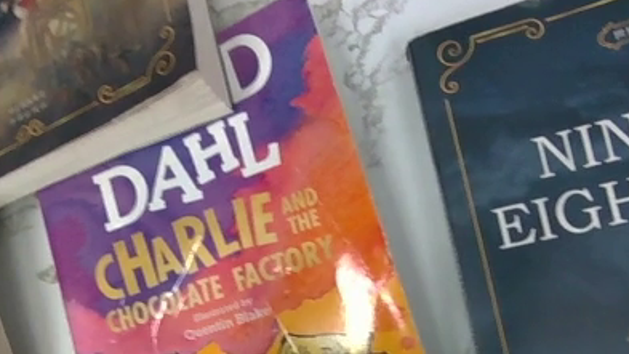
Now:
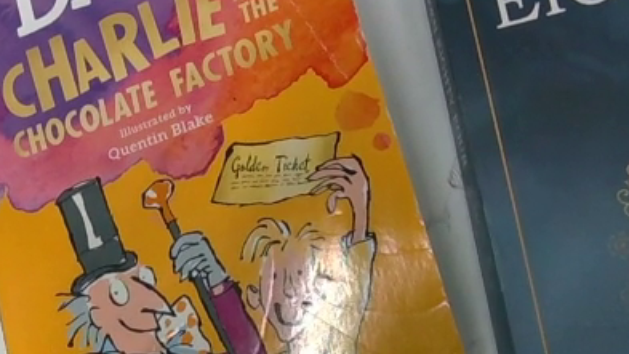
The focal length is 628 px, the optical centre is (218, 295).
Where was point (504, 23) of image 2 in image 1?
[506, 244]
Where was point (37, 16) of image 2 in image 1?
[121, 215]
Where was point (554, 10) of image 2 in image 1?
[547, 236]
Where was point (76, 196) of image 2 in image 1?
out of view
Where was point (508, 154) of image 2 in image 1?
[511, 353]
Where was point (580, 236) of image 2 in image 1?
out of view
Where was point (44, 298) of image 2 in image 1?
out of view
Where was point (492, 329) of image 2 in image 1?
out of view
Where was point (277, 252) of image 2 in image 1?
out of view
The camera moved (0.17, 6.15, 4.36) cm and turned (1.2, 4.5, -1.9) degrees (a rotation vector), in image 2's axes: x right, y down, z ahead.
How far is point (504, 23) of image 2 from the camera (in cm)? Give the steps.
Match in image 1: (506, 244)
Lens distortion: small
With the camera's turn undone = (506, 244) rotated by (-1.2, -4.5, 1.9) degrees = (449, 267)
Shift in y = 267 - 23 = 244 px
Pixels from centre = 267 - 295 = -28 px
Depth = (focal length * move down - pixels from centre * move ahead) / shift = (628 * 6.15 - (-28) * 4.36) / 244 = (3862.2 - (-122.08)) / 244 = 3984.28 / 244 = 16.3 cm
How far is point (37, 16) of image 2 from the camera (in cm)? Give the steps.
Match in image 1: (121, 215)
Lens distortion: small
With the camera's turn undone = (121, 215) rotated by (-1.2, -4.5, 1.9) degrees = (73, 223)
Shift in y = 223 - 16 = 207 px
Pixels from centre = 223 - 295 = -72 px
Depth = (focal length * move down - pixels from centre * move ahead) / shift = (628 * 6.15 - (-72) * 4.36) / 207 = (3862.2 - (-313.92)) / 207 = 4176.12 / 207 = 20.2 cm
